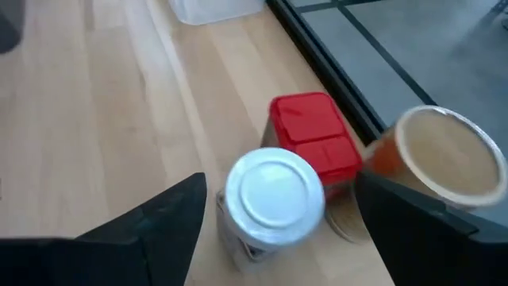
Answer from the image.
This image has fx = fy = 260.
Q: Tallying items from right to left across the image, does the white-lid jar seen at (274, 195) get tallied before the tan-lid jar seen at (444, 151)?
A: No.
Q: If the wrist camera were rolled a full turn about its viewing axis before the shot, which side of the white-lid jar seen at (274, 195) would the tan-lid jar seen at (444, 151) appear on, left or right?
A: Right.
